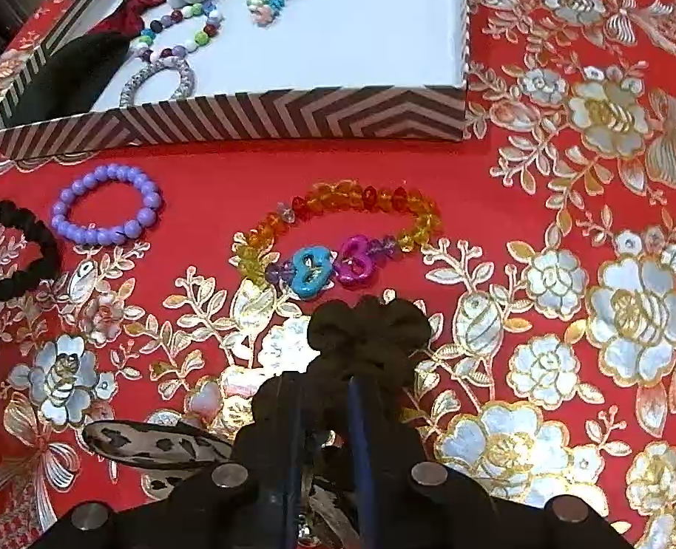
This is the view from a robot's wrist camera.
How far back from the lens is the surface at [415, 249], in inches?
7.4 inches.
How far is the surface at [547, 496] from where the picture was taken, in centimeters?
It's roughly 13.9 centimeters from the lens.
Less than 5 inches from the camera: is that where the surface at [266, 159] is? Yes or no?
no
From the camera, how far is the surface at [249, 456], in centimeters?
I'd estimate 8.4 centimeters.
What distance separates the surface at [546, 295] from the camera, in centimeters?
Maybe 16.9 centimeters.
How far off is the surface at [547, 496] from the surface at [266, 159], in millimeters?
About 198 millimeters apart.
